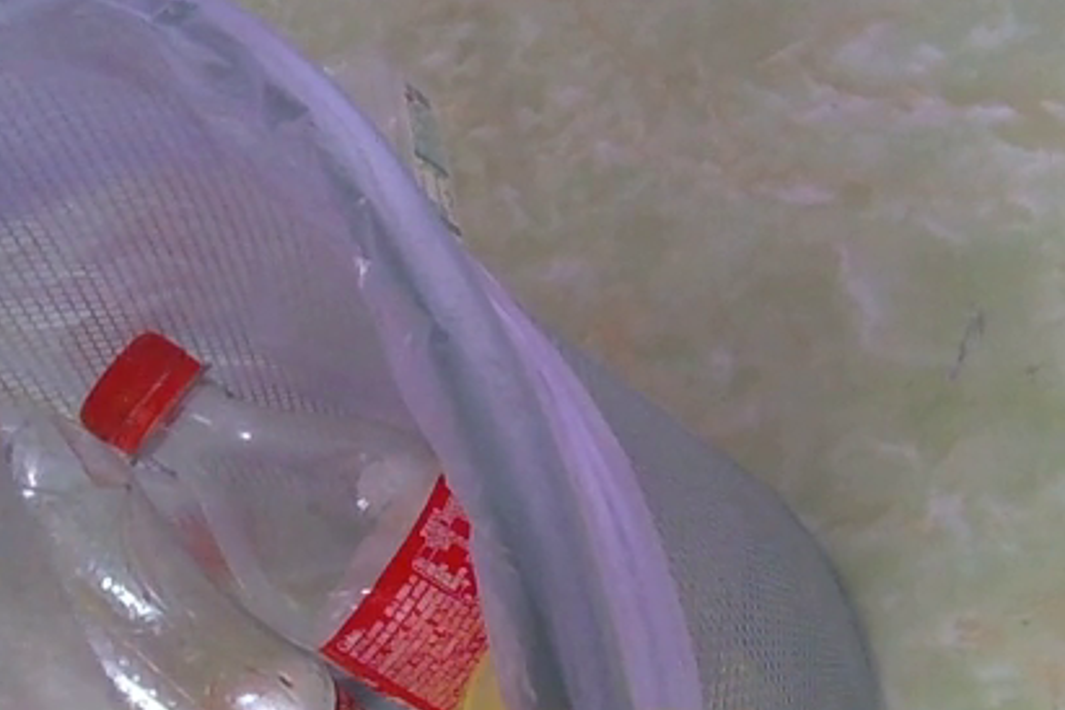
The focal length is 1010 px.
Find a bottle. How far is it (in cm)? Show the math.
Position in the image: (327, 519)
Opposite edges: (241, 601), (357, 419)
Size in the image = sqrt((357 - 241)^2 + (601 - 419)^2) = 216 px
True size ≈ 6.2 cm
Depth = focal length * true size / size in the image = 1010 * 6.2 / 216 = 29.0 cm
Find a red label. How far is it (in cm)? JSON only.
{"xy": [413, 641], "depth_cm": 26.0}
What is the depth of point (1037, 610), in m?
0.316
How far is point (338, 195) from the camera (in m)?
0.105
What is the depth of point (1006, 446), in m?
0.331
